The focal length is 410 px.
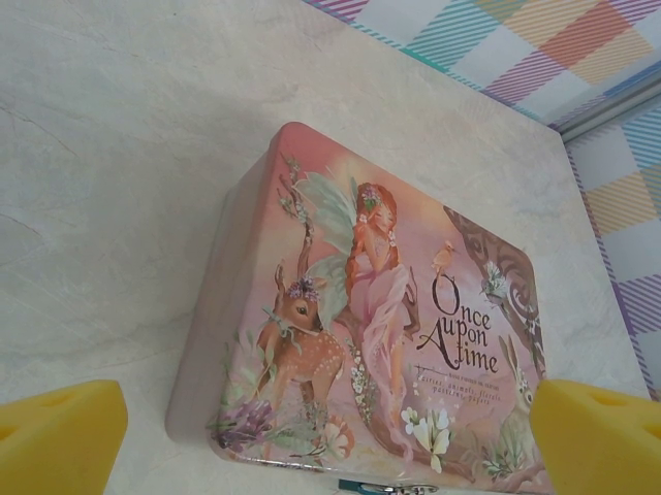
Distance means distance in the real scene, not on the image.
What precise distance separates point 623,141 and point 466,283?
639mm

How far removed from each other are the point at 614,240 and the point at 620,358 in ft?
0.757

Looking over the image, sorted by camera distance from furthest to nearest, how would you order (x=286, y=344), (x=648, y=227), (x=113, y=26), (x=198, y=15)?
(x=648, y=227)
(x=198, y=15)
(x=113, y=26)
(x=286, y=344)

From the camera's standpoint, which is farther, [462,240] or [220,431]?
[462,240]

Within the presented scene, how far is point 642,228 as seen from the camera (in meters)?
0.670

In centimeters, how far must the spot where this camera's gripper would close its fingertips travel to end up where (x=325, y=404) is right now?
9.9

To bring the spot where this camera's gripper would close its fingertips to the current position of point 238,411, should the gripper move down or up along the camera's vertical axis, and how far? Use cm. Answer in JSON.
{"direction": "down", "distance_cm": 3.0}

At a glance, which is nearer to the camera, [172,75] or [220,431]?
[220,431]

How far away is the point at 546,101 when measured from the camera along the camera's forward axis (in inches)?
26.81

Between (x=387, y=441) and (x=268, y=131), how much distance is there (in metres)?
0.247

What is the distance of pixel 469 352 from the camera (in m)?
0.256

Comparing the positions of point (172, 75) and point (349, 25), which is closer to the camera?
point (172, 75)

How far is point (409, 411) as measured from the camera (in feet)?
0.699

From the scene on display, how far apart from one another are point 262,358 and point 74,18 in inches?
10.40

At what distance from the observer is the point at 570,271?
57.0 cm

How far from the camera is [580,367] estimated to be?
499 millimetres

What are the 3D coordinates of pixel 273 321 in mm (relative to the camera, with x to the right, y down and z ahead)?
(-23, 33, 182)

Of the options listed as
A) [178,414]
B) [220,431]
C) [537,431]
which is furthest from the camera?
[178,414]

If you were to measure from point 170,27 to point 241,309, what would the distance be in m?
0.255

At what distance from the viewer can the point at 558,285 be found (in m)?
0.537

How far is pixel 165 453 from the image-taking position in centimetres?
21.7

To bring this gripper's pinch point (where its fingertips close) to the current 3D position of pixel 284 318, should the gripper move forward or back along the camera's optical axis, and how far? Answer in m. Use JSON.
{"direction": "forward", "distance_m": 0.094}

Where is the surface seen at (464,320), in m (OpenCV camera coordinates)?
(0.091, 0.047, 0.264)

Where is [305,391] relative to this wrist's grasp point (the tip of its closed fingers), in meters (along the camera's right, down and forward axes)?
(-0.009, 0.029, 0.088)

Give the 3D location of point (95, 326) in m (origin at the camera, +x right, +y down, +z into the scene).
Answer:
(-0.124, 0.042, 0.218)

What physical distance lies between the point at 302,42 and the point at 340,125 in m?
0.093

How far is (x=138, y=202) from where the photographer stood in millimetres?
254
